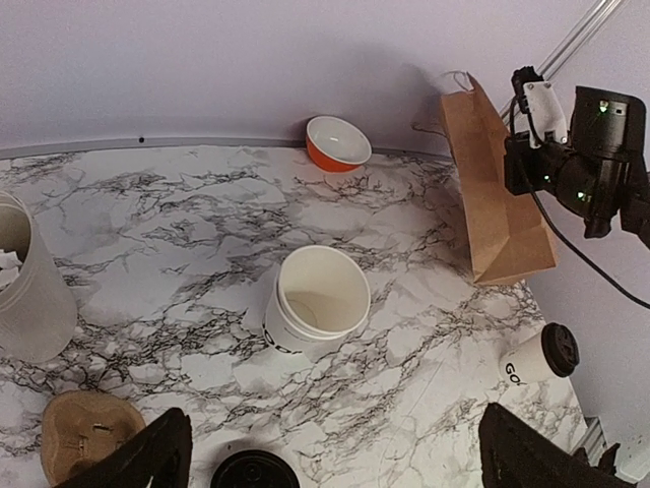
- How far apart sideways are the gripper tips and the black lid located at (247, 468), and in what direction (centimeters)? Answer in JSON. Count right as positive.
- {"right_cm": -8.5}
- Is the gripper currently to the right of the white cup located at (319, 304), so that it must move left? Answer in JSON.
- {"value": true}
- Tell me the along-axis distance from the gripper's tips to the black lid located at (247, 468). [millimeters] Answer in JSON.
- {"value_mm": 110}
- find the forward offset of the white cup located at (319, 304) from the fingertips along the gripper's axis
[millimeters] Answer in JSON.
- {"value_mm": 267}
